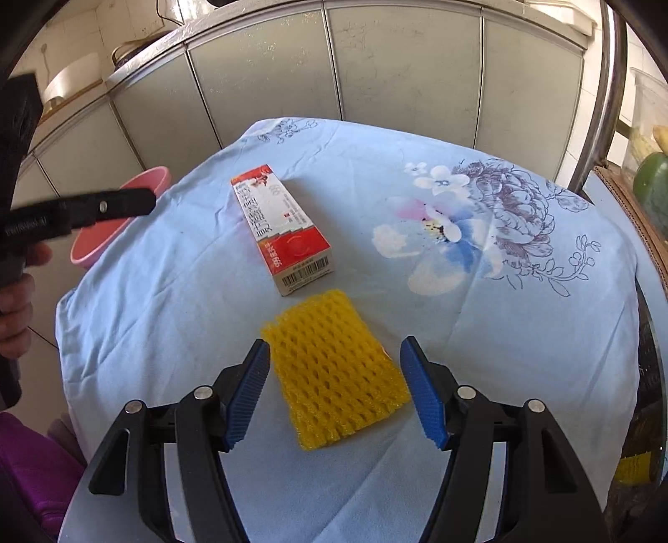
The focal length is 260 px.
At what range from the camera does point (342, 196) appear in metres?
0.218

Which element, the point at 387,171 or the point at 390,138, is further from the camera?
the point at 390,138

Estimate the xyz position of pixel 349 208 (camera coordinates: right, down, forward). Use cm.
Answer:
(1.2, -5.6, 20.7)

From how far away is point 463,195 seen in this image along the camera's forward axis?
200 millimetres

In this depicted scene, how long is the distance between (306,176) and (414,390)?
221 millimetres

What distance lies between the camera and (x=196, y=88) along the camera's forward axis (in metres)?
0.522

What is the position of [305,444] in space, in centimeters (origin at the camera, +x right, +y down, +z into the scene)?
(-1.5, 8.1, 10.4)

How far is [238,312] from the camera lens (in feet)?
0.536

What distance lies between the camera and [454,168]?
0.217m

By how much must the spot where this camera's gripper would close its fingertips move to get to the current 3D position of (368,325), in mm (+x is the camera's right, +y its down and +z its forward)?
(18, -8, 17)

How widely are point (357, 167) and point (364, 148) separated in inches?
1.46

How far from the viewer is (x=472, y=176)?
208mm

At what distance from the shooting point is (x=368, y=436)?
0.108m

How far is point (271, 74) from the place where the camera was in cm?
51.4

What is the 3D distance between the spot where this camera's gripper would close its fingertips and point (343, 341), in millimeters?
5

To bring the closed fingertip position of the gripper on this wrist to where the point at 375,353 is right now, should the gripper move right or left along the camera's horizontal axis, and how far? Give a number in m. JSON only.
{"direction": "right", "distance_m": 0.019}

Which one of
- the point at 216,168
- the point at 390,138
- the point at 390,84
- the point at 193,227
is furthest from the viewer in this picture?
the point at 390,84

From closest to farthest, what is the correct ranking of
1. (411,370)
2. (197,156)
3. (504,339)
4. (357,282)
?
(411,370)
(504,339)
(357,282)
(197,156)

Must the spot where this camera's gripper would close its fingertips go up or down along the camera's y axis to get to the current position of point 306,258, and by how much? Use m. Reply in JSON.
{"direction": "up", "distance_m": 0.047}

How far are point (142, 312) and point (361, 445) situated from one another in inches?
7.74

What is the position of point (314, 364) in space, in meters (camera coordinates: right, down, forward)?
(-0.011, 0.045, 0.127)

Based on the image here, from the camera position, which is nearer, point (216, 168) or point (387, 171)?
point (387, 171)

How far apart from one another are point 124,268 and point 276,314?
20.0 centimetres

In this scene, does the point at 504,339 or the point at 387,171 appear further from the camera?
the point at 387,171

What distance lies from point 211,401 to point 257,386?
28mm

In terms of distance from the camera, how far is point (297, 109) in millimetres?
602

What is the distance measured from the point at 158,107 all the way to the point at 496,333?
985 mm
